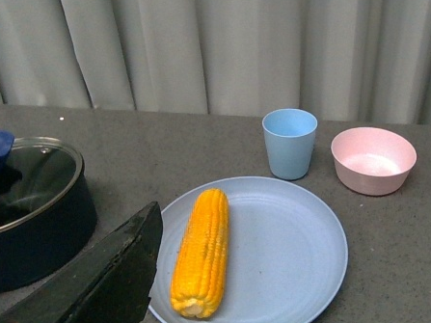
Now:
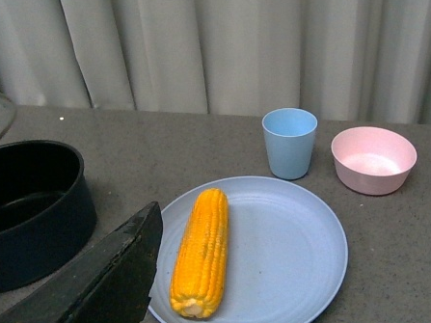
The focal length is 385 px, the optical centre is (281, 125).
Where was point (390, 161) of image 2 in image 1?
[390, 161]
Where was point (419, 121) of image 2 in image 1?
[419, 122]
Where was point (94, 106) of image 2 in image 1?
[94, 106]
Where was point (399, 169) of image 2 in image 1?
[399, 169]
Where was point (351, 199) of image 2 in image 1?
[351, 199]
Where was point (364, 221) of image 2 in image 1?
[364, 221]
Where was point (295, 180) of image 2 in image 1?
[295, 181]
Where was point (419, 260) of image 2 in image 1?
[419, 261]
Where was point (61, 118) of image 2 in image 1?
[61, 118]
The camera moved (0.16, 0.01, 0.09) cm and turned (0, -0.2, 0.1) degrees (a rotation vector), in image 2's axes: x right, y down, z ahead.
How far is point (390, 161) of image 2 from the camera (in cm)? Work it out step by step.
Same point in image 1: (390, 161)
Lens distortion: small
With the camera's turn undone = (390, 161) rotated by (0, 0.2, -0.1) degrees = (392, 161)
Disparity in x = 392 - 390 = 2 px, too small to triangulate
Depth by eye ~ 58.3 cm
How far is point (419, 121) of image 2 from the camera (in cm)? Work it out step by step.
Same point in image 1: (419, 122)
Lens distortion: small
With the camera's turn undone = (419, 122) rotated by (0, 0.2, -0.1) degrees = (421, 122)
Disparity in x = 421 - 419 = 2 px, too small to triangulate
Depth by eye ~ 74.1 cm
